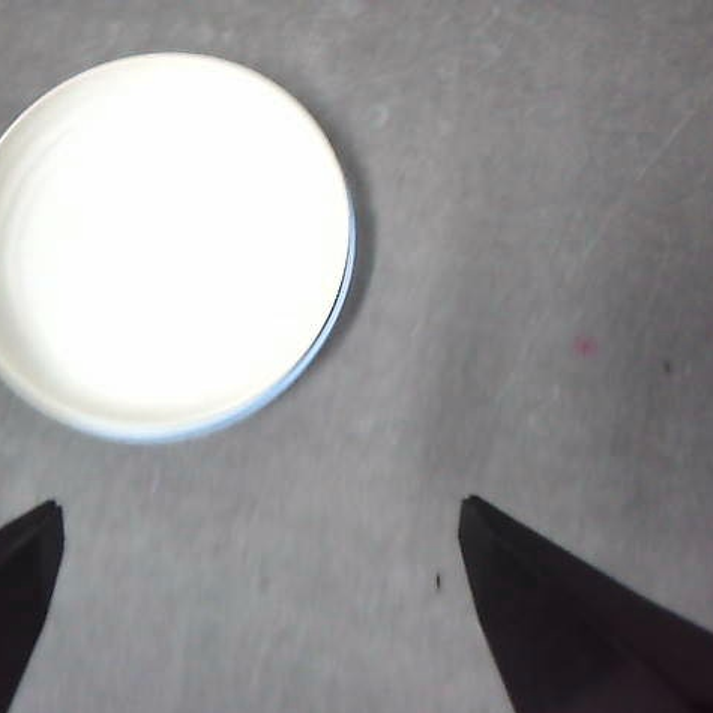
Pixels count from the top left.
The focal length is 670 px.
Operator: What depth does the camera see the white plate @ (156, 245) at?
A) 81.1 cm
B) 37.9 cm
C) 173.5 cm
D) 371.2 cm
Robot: B)
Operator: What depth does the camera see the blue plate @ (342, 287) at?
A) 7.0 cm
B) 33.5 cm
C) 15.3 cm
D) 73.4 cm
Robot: B)
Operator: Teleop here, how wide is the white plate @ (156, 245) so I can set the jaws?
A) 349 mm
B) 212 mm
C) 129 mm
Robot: B)
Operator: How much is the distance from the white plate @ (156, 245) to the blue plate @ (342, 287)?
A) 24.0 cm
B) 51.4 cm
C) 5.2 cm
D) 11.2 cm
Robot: D)
